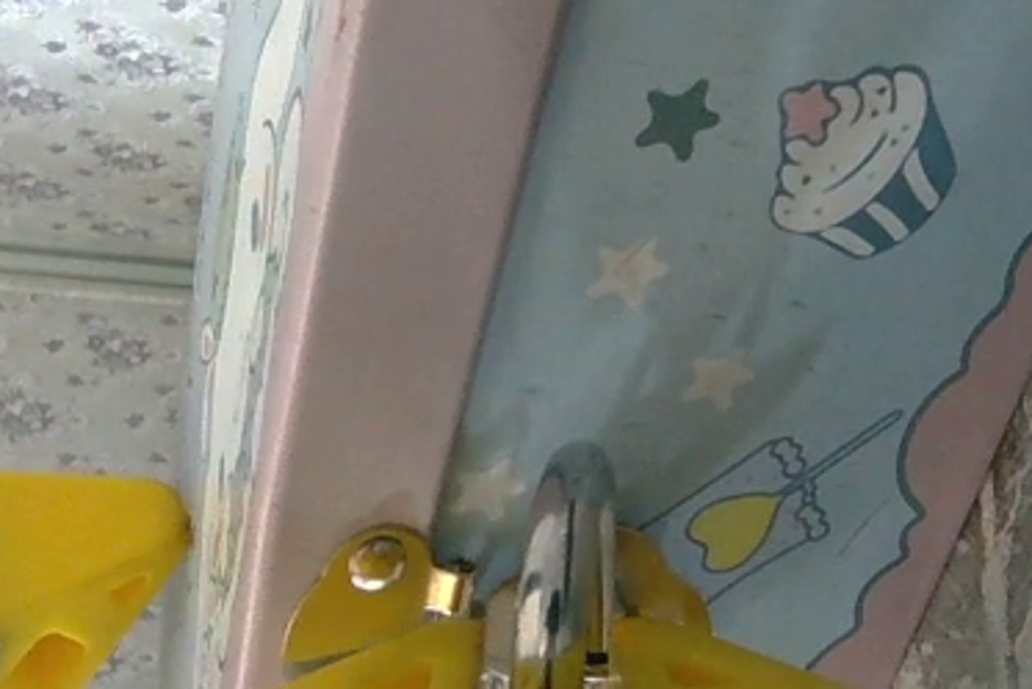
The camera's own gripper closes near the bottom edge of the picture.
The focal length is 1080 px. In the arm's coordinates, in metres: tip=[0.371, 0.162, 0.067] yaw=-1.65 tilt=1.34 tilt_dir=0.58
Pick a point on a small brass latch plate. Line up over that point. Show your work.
Small brass latch plate: pixel (377, 565)
Where the gripper would land: (996, 676)
Error right in the picture ≈ -0.006 m
Error up in the picture ≈ 0.010 m
Picture right, in the arm's axes = (cos(yaw), sin(yaw)) = (cos(-1.65), sin(-1.65)) = (-0.079, -0.997)
Picture up, in the arm's axes = (-sin(yaw), cos(yaw)) = (0.997, -0.079)
Move = error right * picture right + error up * picture up = -0.006 * (-0.079, -0.997) + 0.010 * (0.997, -0.079) = (0.010, 0.005) m
Goal = tip + move = (0.371, 0.162) + (0.010, 0.005) = (0.381, 0.167) m
Distance to move = sqrt(0.010^2 + 0.005^2) = 0.011 m
Lined up to begin with (within 0.02 m)? 0.011 < 0.02, so yes
